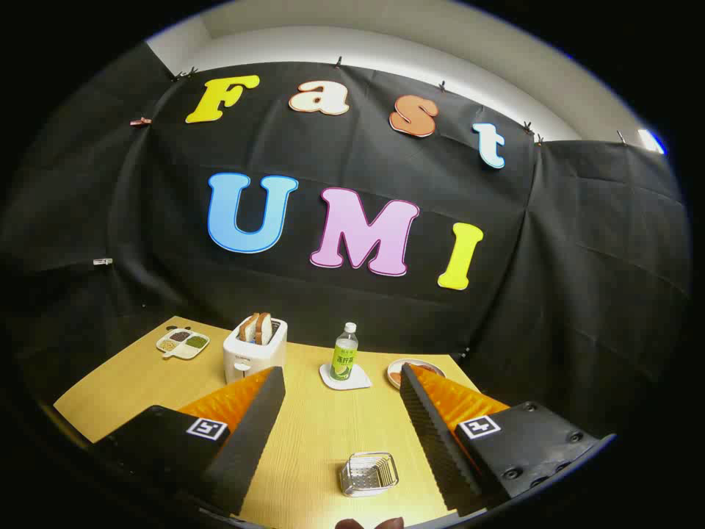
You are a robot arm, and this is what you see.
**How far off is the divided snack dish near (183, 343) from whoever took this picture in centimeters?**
60.5 cm

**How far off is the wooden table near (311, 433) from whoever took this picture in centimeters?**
39.4 cm

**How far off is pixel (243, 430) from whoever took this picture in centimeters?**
6.4 cm

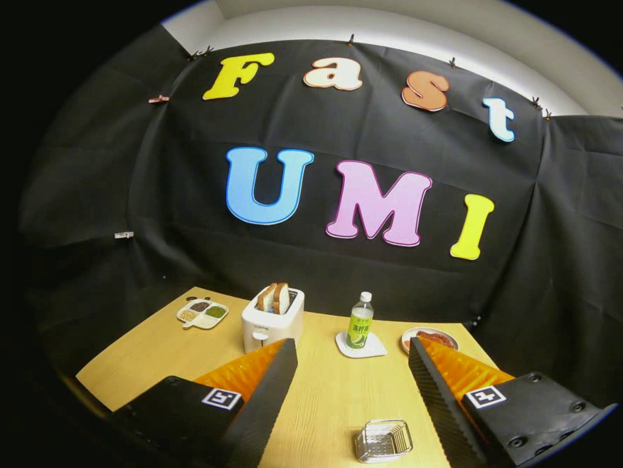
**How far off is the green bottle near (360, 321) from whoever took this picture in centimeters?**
58.9 cm

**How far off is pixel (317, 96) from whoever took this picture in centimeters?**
74.0 cm

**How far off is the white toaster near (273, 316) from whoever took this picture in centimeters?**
52.2 cm

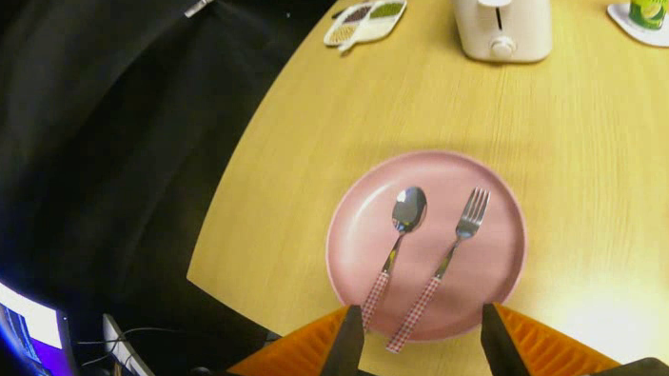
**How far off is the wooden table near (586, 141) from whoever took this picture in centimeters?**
25.0 cm

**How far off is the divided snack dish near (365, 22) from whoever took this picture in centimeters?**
55.9 cm

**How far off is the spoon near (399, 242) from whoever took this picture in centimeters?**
31.2 cm

